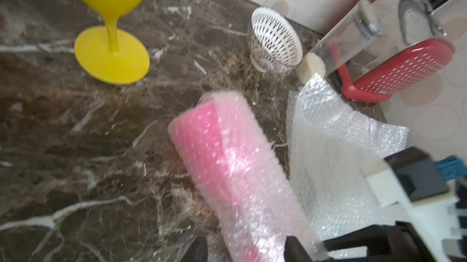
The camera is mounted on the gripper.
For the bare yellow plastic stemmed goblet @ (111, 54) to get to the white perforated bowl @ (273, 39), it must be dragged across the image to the right.
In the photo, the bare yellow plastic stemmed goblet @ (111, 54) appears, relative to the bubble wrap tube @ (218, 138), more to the left.
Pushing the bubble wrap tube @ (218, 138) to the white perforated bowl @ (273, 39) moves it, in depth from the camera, farther
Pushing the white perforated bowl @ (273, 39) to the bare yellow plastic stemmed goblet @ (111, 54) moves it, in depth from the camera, closer
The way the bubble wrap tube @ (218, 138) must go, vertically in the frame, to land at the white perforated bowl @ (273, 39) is up.
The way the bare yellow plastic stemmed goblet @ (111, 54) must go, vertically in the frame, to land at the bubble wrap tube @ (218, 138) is down.
